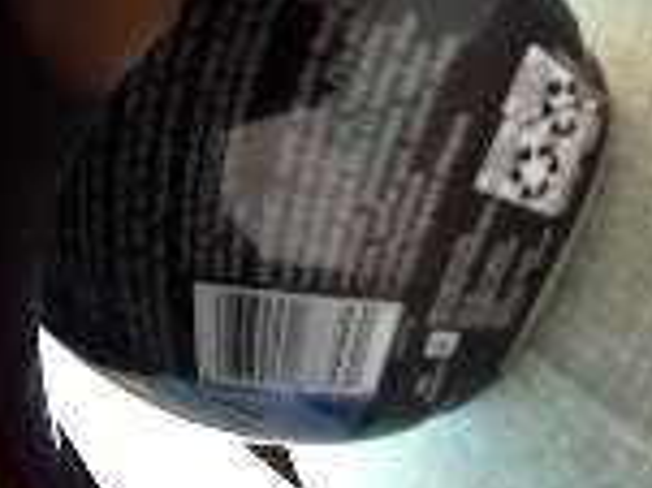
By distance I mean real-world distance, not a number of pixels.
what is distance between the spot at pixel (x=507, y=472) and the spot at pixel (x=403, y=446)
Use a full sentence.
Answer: As the crow flies, the spot at pixel (x=507, y=472) to the spot at pixel (x=403, y=446) is 6.6 centimetres.
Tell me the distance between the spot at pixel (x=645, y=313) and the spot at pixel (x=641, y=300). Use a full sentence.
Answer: A straight line from the spot at pixel (x=645, y=313) to the spot at pixel (x=641, y=300) would be 0.3 centimetres long.
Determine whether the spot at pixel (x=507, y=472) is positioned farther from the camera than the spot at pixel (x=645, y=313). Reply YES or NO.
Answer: YES
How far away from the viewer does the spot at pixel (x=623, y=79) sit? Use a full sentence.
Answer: The spot at pixel (x=623, y=79) lies at roughly 5.1 centimetres from the camera.
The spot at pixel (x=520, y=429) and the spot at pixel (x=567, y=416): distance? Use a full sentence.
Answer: The 3D distance between the spot at pixel (x=520, y=429) and the spot at pixel (x=567, y=416) comes to 1.7 centimetres.
